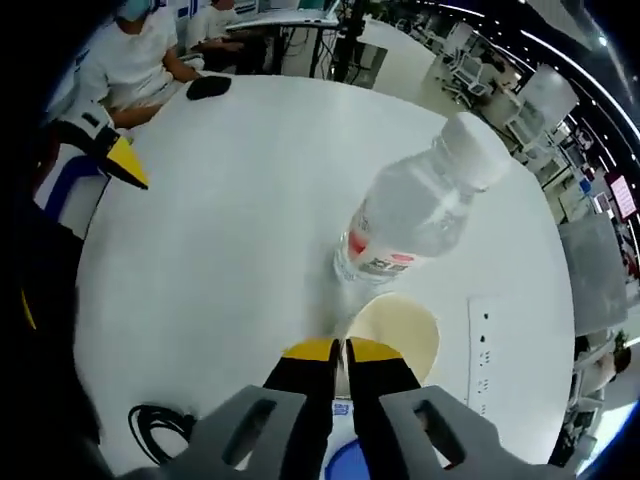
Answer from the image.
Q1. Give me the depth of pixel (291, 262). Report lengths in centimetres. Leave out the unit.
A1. 22.3

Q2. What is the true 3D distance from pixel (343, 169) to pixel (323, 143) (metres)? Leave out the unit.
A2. 0.058

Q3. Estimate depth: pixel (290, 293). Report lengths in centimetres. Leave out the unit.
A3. 21.1

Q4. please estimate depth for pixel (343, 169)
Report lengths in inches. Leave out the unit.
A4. 11.3

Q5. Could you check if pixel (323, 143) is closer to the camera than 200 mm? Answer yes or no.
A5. No

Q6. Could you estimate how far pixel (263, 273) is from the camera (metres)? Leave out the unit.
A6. 0.211

